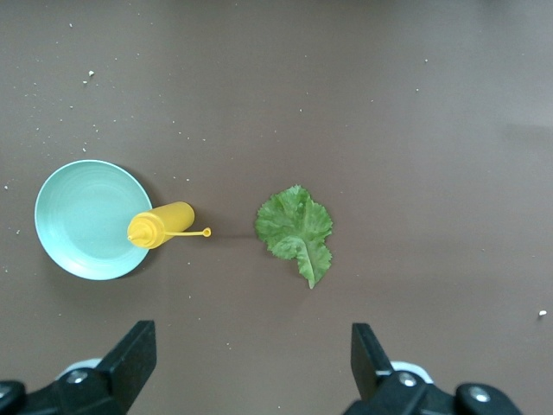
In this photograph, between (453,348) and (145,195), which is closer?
(145,195)

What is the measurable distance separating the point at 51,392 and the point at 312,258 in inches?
18.49

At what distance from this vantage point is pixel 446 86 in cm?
52.2

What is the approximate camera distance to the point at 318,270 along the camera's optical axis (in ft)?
1.83

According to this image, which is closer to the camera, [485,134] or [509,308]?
[485,134]

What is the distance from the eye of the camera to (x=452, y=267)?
0.56m

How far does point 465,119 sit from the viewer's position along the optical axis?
20.78 inches

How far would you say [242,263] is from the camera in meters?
0.57

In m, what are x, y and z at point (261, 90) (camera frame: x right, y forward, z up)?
(-0.028, 0.530, 0.188)

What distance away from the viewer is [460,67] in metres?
0.52

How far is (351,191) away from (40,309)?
583 mm

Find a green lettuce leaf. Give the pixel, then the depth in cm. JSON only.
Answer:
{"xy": [295, 227], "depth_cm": 54.8}

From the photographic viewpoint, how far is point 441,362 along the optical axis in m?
0.58

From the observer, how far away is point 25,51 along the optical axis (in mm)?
531

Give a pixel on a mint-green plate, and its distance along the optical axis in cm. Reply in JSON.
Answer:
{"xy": [82, 217], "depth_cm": 56.0}

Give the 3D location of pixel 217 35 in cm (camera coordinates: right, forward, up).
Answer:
(-9.6, 52.0, 27.2)

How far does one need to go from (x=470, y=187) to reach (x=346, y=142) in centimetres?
21.7

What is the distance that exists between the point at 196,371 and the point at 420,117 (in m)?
0.58

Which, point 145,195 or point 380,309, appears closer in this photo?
point 145,195

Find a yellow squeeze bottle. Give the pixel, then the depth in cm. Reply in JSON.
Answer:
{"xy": [160, 225], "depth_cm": 41.8}
